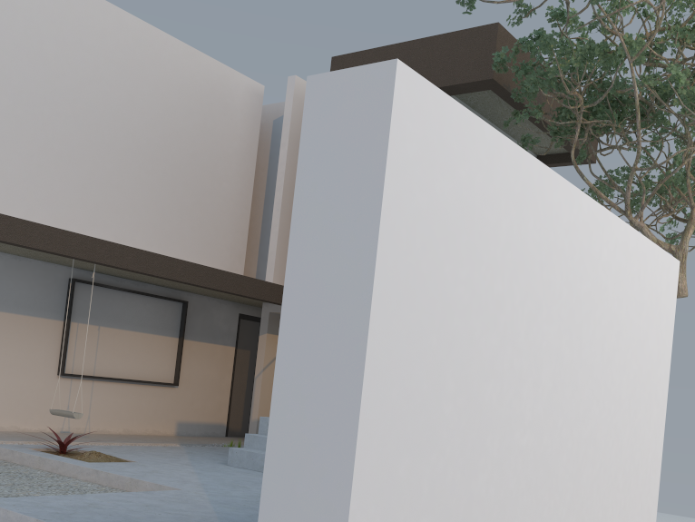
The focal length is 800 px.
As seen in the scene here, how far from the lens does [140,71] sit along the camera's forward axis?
11782mm

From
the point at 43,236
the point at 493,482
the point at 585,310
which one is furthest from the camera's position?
the point at 43,236

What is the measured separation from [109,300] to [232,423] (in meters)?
3.11

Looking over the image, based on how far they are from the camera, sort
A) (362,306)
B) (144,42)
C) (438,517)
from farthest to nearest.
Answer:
1. (144,42)
2. (438,517)
3. (362,306)

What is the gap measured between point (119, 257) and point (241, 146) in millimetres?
4695

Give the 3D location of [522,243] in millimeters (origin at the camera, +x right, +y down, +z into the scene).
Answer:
(933, -92, 4294)

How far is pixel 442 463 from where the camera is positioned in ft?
12.0

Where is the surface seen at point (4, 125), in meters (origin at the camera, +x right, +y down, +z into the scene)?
(-4.16, -1.61, 10.16)

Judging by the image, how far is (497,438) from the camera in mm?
4079

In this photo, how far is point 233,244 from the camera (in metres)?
13.1

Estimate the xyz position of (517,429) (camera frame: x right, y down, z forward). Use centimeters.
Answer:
(93, 91, 426)

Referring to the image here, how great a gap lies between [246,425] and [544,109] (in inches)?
269

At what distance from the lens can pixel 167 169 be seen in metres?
12.1

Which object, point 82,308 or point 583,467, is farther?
point 82,308

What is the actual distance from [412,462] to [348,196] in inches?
46.5

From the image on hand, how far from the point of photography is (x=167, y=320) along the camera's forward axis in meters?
12.0

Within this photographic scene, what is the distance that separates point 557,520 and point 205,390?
8.58m

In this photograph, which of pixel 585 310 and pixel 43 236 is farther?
pixel 43 236

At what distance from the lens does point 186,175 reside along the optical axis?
12.4m

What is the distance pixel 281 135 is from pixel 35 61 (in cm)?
384

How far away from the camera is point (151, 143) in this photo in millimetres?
11893

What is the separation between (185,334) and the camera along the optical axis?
40.2ft

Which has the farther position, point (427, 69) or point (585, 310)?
point (427, 69)
